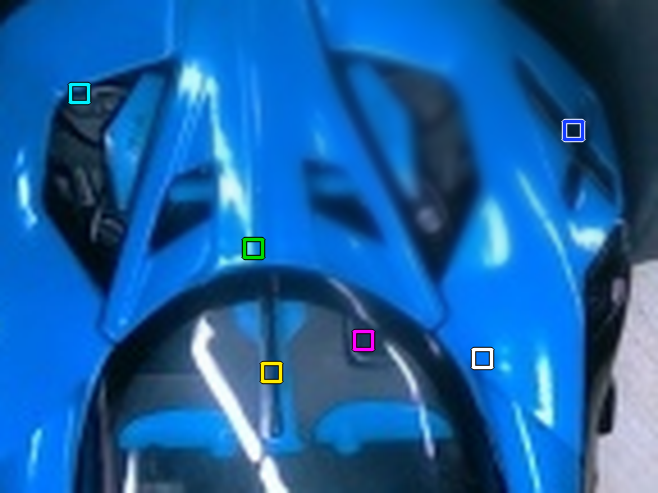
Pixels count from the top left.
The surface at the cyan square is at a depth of 3 inches.
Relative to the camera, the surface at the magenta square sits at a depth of 3 inches.
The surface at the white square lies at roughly 3 inches from the camera.
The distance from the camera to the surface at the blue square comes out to 3 inches.
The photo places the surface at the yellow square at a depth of 3 inches.
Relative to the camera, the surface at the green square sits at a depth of 3 inches.
